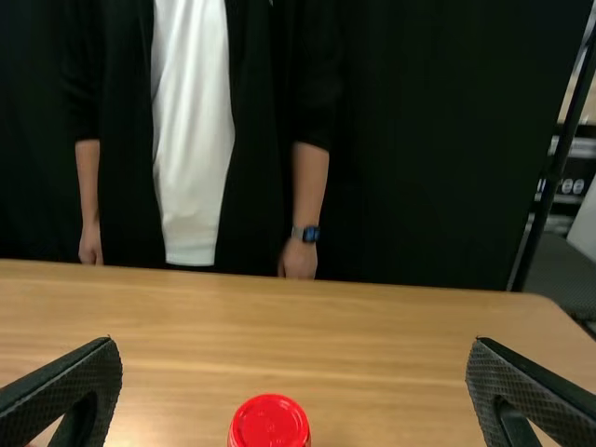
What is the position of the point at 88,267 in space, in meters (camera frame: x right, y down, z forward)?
(-0.394, 0.083, 0.694)

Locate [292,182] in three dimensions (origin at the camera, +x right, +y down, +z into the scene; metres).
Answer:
(0.002, -0.086, 0.727)

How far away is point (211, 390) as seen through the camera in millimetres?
449

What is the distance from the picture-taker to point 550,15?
2.216ft

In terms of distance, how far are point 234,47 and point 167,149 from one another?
213 mm

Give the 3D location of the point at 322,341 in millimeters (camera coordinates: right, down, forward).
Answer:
(46, 173, 537)

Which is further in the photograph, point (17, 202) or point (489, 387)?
point (17, 202)

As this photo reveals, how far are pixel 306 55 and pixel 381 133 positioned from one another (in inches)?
9.06

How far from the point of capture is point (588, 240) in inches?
78.43

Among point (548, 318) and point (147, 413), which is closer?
point (147, 413)

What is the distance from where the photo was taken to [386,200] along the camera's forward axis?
0.82 meters

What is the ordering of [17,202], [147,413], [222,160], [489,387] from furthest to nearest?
1. [17,202]
2. [222,160]
3. [147,413]
4. [489,387]

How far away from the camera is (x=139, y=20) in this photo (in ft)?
1.90

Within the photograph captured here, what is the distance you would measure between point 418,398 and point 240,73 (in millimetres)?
554

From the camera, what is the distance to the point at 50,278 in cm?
65.5

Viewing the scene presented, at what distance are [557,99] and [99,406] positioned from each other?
0.94 metres

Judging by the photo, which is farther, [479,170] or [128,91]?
[479,170]

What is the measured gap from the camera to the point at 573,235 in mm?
2090

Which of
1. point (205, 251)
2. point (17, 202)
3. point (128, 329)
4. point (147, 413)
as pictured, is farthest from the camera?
point (17, 202)

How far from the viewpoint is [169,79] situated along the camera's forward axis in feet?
2.01

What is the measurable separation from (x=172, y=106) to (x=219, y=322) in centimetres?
37.7

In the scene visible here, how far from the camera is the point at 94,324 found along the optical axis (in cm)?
54.8

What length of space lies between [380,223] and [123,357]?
0.59 metres
